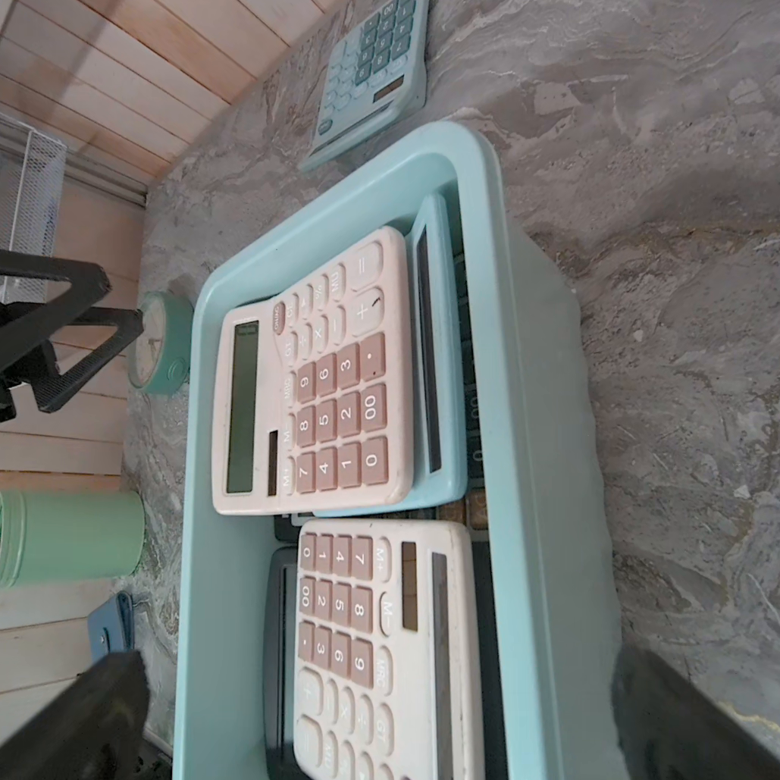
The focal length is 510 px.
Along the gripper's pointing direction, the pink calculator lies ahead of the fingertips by 18.1 centimetres.
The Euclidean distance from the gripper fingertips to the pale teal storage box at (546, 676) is 7.8 centimetres.
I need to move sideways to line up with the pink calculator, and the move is 3.8 centimetres to the left.
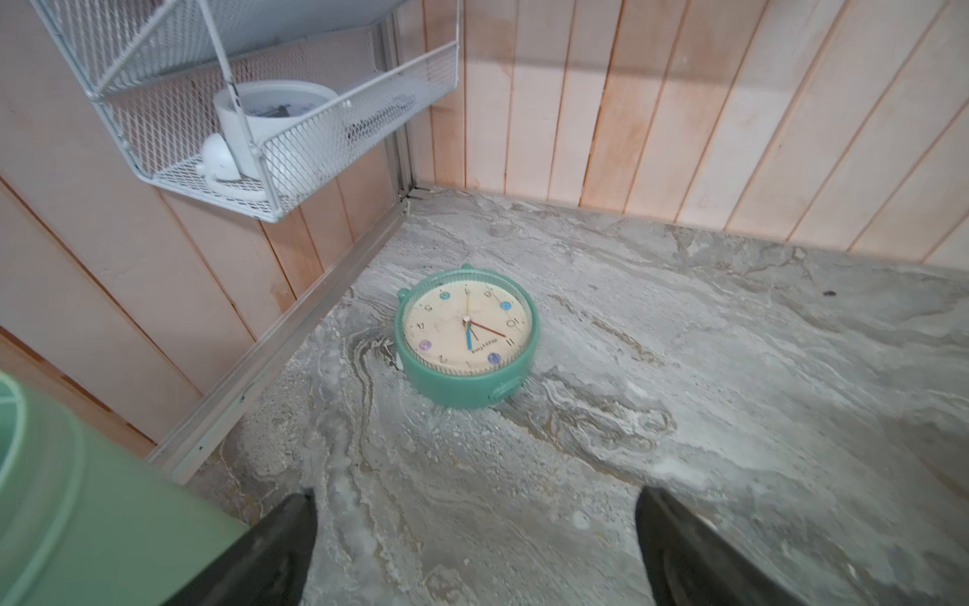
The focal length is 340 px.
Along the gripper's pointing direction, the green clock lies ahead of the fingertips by 18.3 centimetres.
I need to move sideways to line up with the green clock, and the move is 0.8 centimetres to the left.
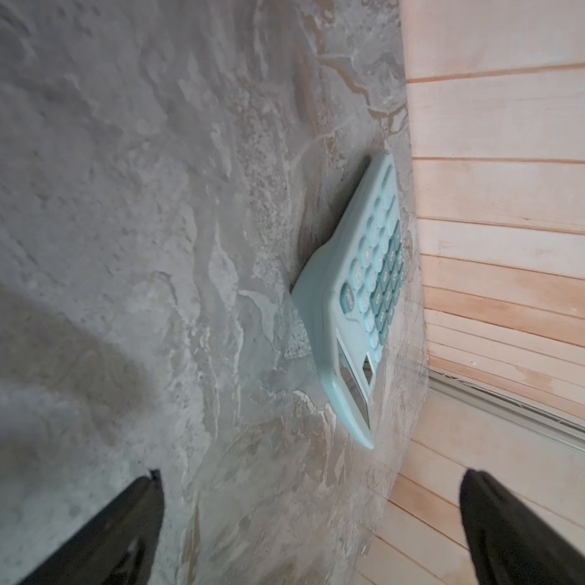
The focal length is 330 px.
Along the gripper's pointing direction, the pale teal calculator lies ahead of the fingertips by 8.4 centimetres.
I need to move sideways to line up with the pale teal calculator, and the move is 1.8 centimetres to the right.
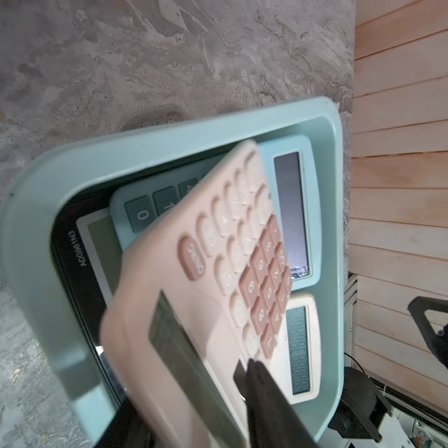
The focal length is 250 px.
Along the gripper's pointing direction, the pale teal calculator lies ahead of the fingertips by 6.6 centimetres.
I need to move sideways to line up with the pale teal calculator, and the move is 3.1 centimetres to the left.
